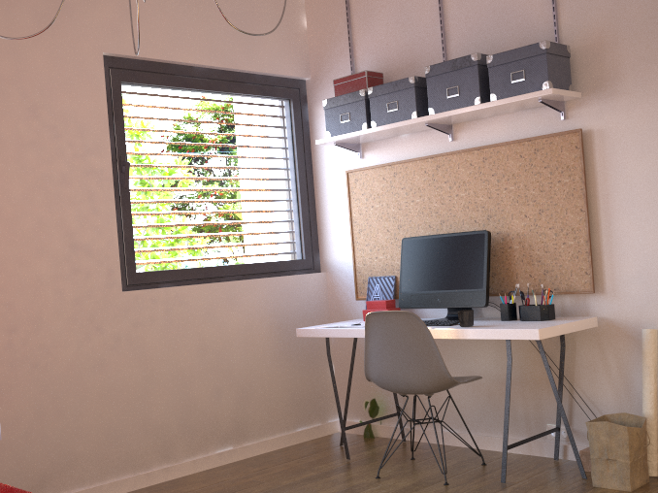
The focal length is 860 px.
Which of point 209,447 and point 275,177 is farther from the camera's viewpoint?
point 275,177

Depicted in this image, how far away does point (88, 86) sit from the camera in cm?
452

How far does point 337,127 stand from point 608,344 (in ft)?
6.53

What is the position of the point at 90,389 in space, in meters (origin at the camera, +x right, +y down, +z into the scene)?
(-1.23, 0.74, 4.40)

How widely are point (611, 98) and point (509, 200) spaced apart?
28.9 inches

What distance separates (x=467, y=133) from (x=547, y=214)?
70 cm

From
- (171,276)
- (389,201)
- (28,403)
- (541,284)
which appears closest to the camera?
(28,403)

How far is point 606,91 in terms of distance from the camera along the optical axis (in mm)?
4319

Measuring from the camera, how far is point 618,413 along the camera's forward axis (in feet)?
13.5

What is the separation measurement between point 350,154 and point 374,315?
4.98 ft

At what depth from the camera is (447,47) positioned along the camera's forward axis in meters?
4.96

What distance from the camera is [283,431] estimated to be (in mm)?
5342

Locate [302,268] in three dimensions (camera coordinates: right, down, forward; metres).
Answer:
(-0.18, 0.14, 5.62)

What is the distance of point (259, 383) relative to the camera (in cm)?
522

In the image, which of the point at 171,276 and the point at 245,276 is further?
the point at 245,276

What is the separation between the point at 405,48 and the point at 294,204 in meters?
1.23

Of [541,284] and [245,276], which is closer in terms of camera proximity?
[541,284]

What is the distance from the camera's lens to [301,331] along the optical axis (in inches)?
198

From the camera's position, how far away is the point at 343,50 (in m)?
5.52

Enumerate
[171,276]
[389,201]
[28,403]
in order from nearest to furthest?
[28,403] < [171,276] < [389,201]

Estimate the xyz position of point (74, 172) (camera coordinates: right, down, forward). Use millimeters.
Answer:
(-1320, -385, 4416)

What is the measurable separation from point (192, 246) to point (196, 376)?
0.75 m

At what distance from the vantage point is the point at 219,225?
17.0ft
